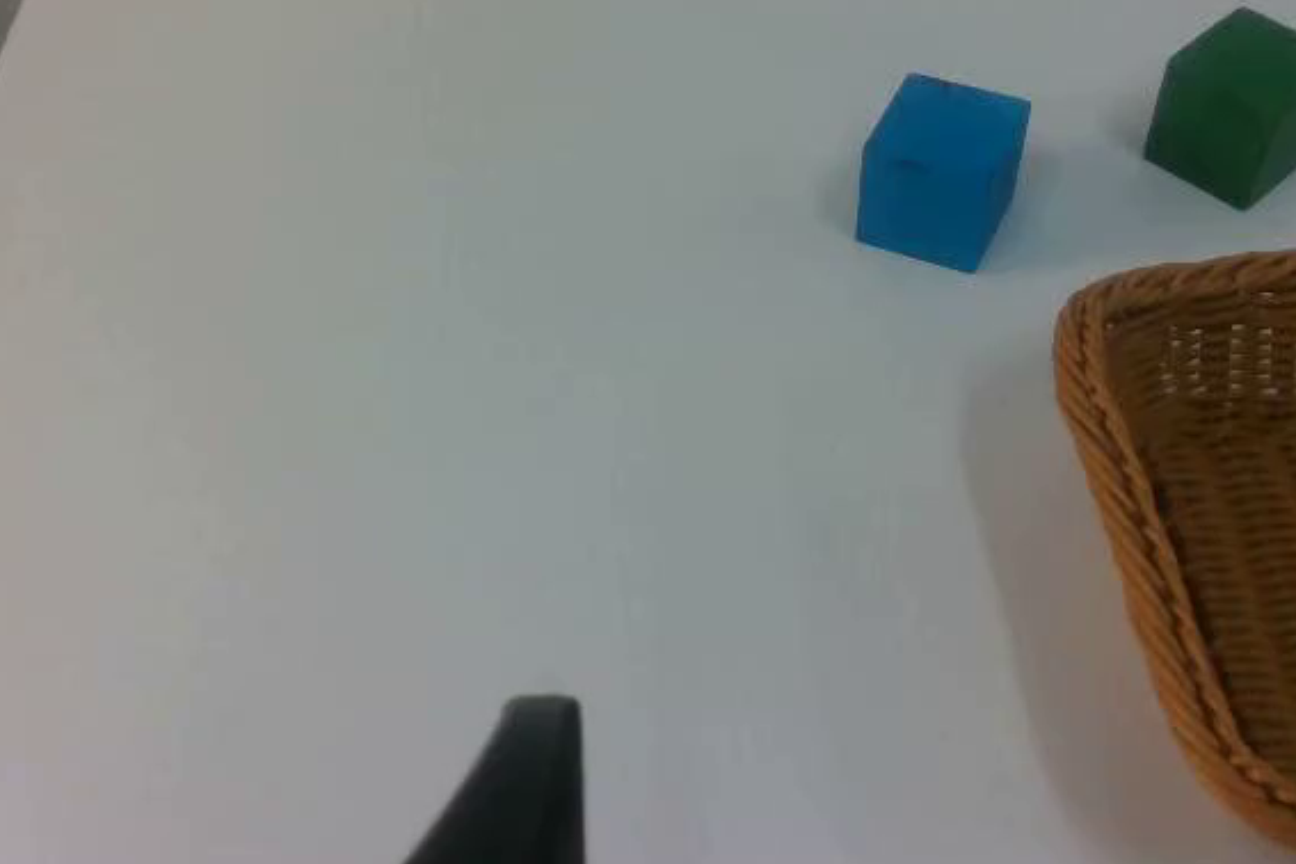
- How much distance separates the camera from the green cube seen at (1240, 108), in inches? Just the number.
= 20.9
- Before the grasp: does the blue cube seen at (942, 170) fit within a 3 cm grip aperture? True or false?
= false
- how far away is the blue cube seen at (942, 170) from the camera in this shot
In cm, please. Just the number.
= 51.7
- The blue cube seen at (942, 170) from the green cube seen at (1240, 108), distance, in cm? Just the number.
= 11.7
